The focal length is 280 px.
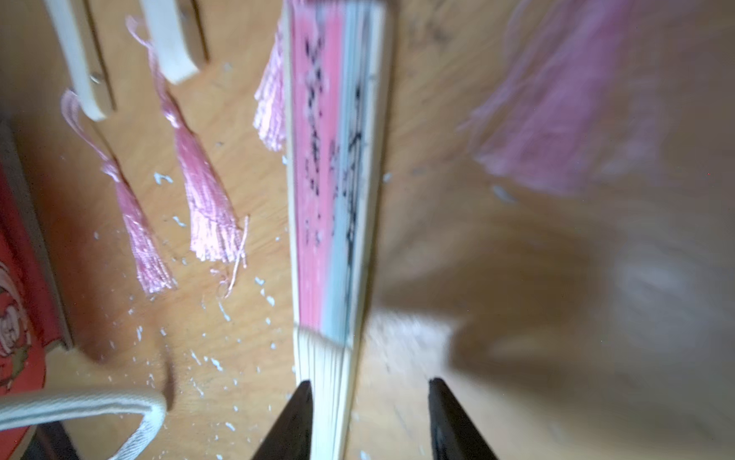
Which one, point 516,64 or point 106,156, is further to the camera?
point 106,156

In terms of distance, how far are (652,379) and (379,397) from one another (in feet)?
0.301

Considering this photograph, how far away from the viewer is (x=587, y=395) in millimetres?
87

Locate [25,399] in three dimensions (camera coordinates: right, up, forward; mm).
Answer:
(-192, -88, 152)

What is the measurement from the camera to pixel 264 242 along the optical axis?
0.132 meters

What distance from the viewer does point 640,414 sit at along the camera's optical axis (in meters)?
0.082

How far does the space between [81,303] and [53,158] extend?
13.7 cm

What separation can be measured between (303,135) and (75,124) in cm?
19.5

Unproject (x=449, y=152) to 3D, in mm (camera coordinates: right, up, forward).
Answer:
(25, 22, 86)

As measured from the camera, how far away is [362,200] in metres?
0.098

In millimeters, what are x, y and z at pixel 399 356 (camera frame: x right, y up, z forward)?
(13, -48, 114)

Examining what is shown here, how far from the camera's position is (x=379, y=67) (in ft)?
0.277

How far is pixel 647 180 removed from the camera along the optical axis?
68 mm

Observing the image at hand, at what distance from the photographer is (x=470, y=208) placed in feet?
0.288

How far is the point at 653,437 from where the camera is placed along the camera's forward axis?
3.23 inches

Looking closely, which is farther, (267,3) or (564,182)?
(267,3)

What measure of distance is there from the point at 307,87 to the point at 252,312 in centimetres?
11.1

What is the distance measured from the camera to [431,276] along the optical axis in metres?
0.099

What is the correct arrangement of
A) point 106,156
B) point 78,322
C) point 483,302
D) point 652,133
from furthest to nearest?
point 78,322, point 106,156, point 483,302, point 652,133

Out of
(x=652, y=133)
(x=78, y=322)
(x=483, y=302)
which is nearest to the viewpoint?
(x=652, y=133)

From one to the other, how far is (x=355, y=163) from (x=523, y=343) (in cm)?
7.7

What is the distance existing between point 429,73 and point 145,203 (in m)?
0.180
